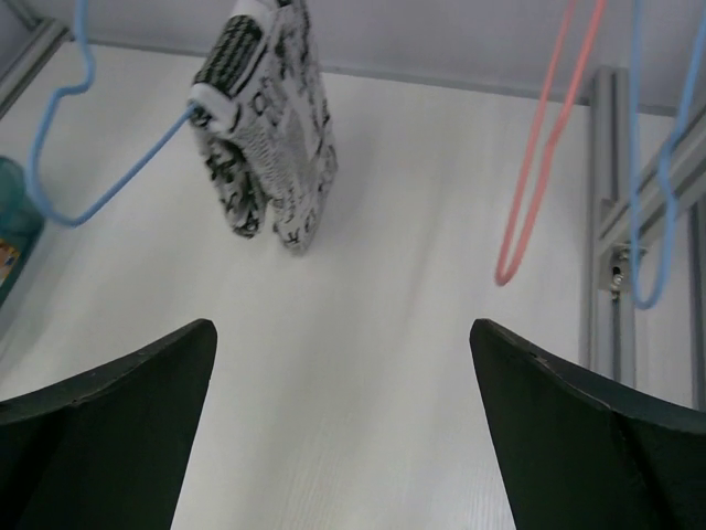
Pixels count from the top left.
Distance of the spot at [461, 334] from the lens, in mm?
Its depth is about 513mm.
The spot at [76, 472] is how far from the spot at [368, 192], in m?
Roughly 0.564m in a straight line.
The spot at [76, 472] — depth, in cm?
7.3cm.
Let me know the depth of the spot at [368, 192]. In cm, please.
Around 61.4cm.
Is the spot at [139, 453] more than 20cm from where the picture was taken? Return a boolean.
false
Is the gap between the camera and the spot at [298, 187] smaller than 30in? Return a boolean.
true
